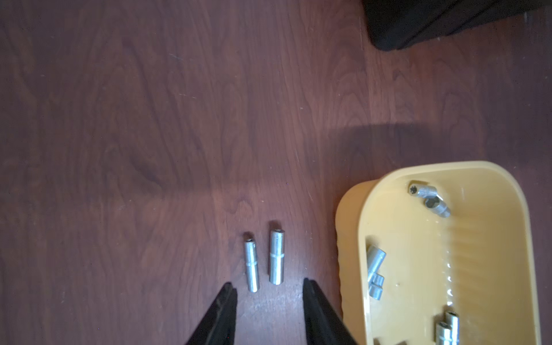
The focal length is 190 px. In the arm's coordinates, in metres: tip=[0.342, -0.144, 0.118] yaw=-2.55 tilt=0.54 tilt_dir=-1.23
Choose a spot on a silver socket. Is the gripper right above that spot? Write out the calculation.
Silver socket: at (277, 234)
Spot straight below the gripper: (258, 231)
Gap right in the image: about 0.018 m
Gap up in the image: about 0.000 m
Image right, in the arm's axes = (cos(yaw), sin(yaw)) = (cos(-2.55), sin(-2.55)) = (-0.830, -0.558)
Image up, in the arm's axes = (-sin(yaw), cos(yaw)) = (0.558, -0.830)
Move = gap right * image right + gap up * image up = 0.018 * (-0.830, -0.558) + 0.000 * (0.558, -0.830) = (-0.015, -0.010) m
Goal = tip + move = (0.342, -0.144) + (-0.015, -0.010) = (0.327, -0.154) m
Length of the move = sqrt((-0.015)^2 + (-0.010)^2) = 0.018 m
Lined up (within 0.02 m)? 0.018 < 0.02, so yes
